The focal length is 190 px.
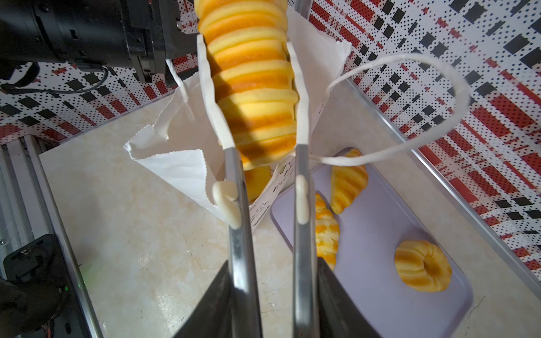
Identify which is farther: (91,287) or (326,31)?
(326,31)

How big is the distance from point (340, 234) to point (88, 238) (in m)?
0.488

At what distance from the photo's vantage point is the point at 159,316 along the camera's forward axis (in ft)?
1.058

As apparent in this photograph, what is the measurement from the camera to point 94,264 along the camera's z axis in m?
0.337

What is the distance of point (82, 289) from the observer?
32.2cm

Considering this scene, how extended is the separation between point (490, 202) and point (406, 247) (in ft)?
0.900

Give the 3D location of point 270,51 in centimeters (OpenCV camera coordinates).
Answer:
(-0.1, -6.4, 11.4)

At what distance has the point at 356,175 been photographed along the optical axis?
1.323 feet

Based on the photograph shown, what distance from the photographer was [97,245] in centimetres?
34.7

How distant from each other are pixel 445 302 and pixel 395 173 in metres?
0.258

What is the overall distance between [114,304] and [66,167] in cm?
27.3

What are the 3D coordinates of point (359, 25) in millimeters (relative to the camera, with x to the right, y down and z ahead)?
(223, -338, 488)

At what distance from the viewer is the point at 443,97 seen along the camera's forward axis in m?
0.423

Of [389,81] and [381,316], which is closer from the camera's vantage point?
[381,316]

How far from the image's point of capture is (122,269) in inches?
13.34

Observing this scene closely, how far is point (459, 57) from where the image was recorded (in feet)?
1.199

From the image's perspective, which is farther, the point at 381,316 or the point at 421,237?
the point at 421,237

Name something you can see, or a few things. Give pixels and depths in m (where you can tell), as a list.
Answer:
- ring bun (422, 271)
- ridged striped long roll (251, 88): 0.107 m
- flat lavender tray (380, 223): 0.418 m
